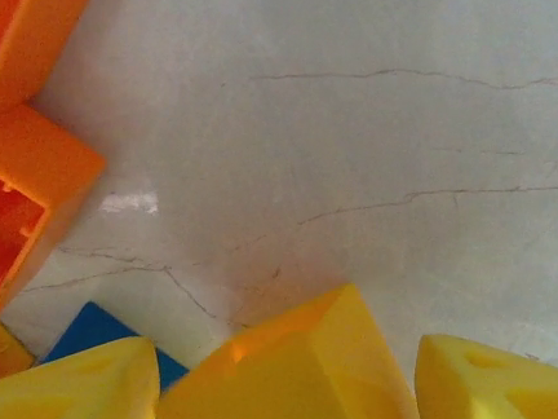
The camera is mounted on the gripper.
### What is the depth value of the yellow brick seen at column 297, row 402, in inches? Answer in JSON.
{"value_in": 3.1}

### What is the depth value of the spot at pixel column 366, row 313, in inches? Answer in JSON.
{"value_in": 4.1}

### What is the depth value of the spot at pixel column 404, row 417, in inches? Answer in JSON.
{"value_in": 3.8}

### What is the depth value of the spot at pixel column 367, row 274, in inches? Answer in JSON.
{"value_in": 4.0}

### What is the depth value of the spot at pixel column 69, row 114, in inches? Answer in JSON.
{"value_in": 3.7}

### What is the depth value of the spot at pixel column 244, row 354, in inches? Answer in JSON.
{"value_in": 3.4}

